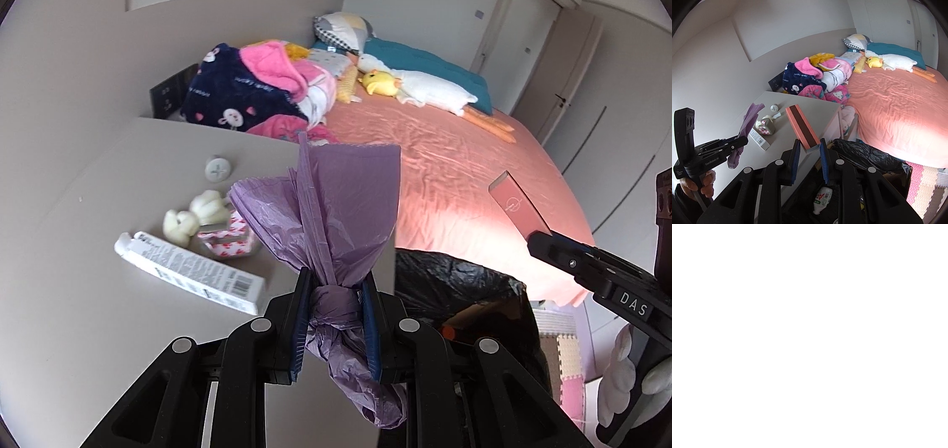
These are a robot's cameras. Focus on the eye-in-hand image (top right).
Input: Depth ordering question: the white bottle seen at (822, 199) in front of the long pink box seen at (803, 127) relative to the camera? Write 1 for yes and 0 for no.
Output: 0
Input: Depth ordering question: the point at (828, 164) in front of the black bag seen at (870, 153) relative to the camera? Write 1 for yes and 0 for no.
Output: 1
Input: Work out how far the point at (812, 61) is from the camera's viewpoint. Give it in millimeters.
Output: Roughly 675 millimeters.
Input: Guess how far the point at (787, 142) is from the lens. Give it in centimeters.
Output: The depth is 29.8 centimeters.
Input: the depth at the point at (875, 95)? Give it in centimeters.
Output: It's about 70.5 centimeters away.
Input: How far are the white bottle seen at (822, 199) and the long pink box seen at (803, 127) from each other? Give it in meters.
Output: About 0.417 meters, straight-line.
